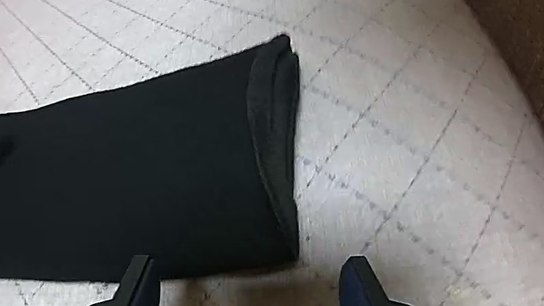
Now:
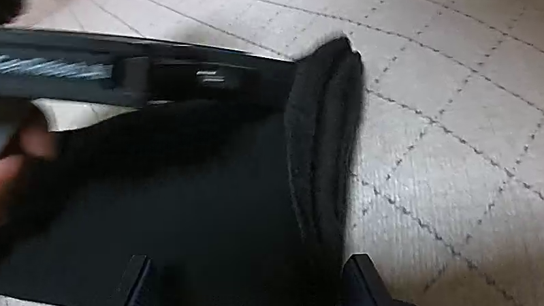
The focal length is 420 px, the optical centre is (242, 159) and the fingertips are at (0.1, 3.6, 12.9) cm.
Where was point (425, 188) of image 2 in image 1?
[359, 168]
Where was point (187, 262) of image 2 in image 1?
[161, 236]
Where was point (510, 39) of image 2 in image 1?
[425, 51]
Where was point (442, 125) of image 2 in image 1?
[370, 119]
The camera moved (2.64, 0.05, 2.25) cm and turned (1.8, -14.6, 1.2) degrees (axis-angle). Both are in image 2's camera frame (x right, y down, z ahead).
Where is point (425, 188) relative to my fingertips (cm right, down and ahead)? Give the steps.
In image 1: (359, 168)
Lens distortion: too large to triangulate
Estimated depth ≈ 13.2 cm
Right of the camera ≈ 6.2 cm
Down from the camera ≈ 1.0 cm
From the fingertips = (right, down, depth) − fingertips = (6.2, 1.0, 13.2) − (0.1, 3.6, 12.9) = (6.1, -2.6, 0.3) cm
If I closed now, would that point be between the fingertips? no
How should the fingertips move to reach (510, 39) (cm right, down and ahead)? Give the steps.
In image 1: (425, 51)
Lens distortion: too large to triangulate
Estimated depth ≈ 15.3 cm
Right of the camera ≈ 11.9 cm
Down from the camera ≈ -5.3 cm
From the fingertips = (right, down, depth) − fingertips = (11.9, -5.3, 15.3) − (0.1, 3.6, 12.9) = (11.8, -8.9, 2.4) cm
If I closed now, would that point be between the fingertips? no
